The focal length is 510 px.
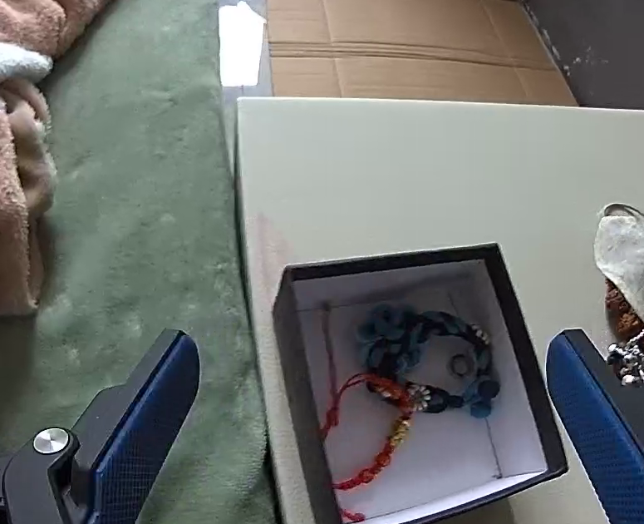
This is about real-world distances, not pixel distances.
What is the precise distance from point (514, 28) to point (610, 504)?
125.3cm

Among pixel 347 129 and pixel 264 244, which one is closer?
pixel 264 244

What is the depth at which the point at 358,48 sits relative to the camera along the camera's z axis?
0.968 meters

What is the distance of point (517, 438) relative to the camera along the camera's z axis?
22.4cm

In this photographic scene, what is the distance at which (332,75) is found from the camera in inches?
36.45

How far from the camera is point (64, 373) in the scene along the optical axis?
225mm

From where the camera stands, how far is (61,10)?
0.942 ft

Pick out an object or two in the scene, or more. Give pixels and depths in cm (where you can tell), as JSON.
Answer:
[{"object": "red cord bracelet", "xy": [384, 457]}, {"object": "green bed", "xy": [142, 150], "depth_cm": 28.5}, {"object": "cream table", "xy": [408, 167], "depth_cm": 31.2}, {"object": "blue bracelet", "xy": [425, 338]}]

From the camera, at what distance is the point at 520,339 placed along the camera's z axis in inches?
8.55

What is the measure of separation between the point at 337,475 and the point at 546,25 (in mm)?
1204

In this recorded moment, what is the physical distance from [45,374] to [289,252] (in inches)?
5.70

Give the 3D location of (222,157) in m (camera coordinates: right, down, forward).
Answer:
(-0.060, -0.061, 0.299)

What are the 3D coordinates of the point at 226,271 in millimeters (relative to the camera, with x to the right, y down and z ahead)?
(-51, 6, 270)

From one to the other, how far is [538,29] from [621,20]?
11.86 inches

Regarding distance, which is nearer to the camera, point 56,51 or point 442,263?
point 442,263

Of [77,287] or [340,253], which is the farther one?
[340,253]

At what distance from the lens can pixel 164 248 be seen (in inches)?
10.40

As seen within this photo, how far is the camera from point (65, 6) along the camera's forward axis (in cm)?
29.3
